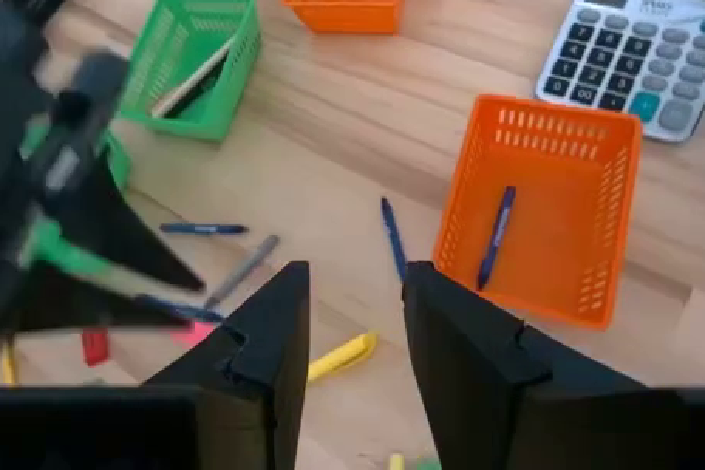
Asked to hand over the left-hand one of the two as seen in the picture, which would you give, the blue pen at [497, 237] or the pencil at [195, 76]?
[A] the pencil
[B] the blue pen
A

After swapping the blue pen at [497, 237] with the pencil at [195, 76], is the pencil at [195, 76] on the left or right side of the blue pen at [497, 237], as seen by the camera?
[A] right
[B] left
A

If a banner gradually covered the image from the bottom up, which of the pencil at [195, 76] or the blue pen at [497, 237] would be hidden first?
[A] the pencil
[B] the blue pen
B

